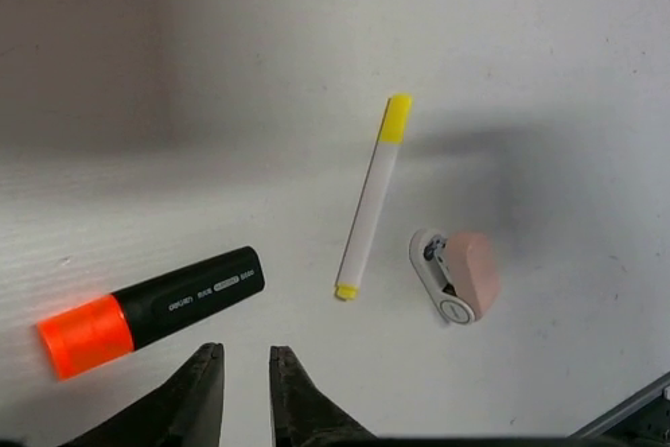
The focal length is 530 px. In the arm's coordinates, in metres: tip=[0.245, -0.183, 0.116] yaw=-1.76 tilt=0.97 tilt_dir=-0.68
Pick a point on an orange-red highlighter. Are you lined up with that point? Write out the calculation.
Orange-red highlighter: pixel (110, 326)
Going straight down, the gripper lands at: (134, 324)
Gap right in the picture ≈ -0.010 m
Gap up in the picture ≈ 0.000 m
Picture right, in the arm's axes = (cos(yaw), sin(yaw)) = (cos(-1.76), sin(-1.76)) = (-0.188, -0.982)
Picture up, in the arm's axes = (-sin(yaw), cos(yaw)) = (0.982, -0.188)
Move = gap right × picture right + gap up × picture up = -0.010 × (-0.188, -0.982) + 0.000 × (0.982, -0.188) = (0.002, 0.010) m
New position = tip + move = (0.245, -0.183) + (0.002, 0.010) = (0.247, -0.173) m
Length of the move = √(0.002² + 0.010²) = 0.010 m
Lined up (within 0.02 m)? 0.010 < 0.02, so yes
